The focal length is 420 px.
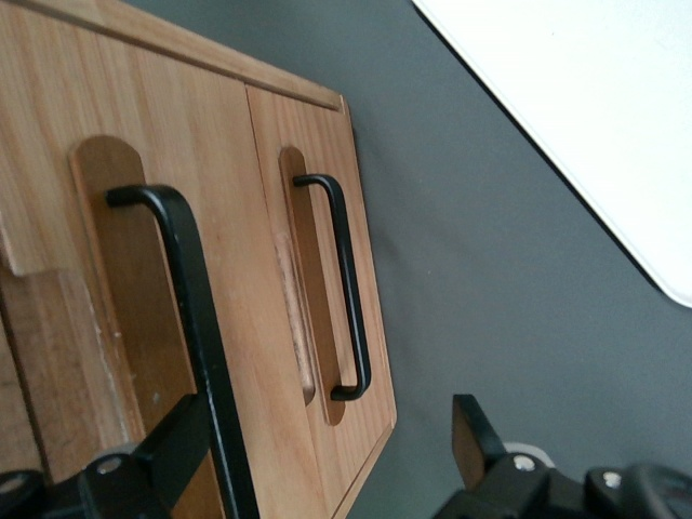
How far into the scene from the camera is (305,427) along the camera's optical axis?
28.0 cm

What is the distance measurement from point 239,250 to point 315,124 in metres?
0.147

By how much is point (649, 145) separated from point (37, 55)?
0.378 m

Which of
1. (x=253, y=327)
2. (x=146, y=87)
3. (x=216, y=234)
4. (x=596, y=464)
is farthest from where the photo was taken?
(x=596, y=464)

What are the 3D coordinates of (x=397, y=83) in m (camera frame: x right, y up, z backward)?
(0.042, 0.162, -0.381)

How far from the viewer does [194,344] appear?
0.155m

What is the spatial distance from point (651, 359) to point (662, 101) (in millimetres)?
206

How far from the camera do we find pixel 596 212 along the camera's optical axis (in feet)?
1.102

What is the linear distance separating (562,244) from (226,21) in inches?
15.81

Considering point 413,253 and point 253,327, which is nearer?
point 253,327

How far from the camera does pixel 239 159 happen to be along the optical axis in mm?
242

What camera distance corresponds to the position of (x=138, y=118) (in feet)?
0.590

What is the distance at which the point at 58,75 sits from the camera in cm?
15.0

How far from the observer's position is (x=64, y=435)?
0.145 m

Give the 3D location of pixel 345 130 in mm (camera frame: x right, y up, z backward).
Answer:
(-5, 121, -389)

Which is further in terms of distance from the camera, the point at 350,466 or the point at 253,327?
the point at 350,466

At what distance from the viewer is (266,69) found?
0.916 feet

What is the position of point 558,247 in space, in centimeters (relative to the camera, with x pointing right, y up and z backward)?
(17.8, 1.1, -35.7)

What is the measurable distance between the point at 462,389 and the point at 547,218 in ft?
0.613

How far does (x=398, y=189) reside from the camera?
403 mm

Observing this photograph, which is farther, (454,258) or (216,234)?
(454,258)

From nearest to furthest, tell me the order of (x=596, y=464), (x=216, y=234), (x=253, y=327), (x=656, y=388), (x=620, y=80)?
(x=216, y=234) → (x=253, y=327) → (x=620, y=80) → (x=656, y=388) → (x=596, y=464)

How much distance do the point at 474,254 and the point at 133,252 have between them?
0.978 feet
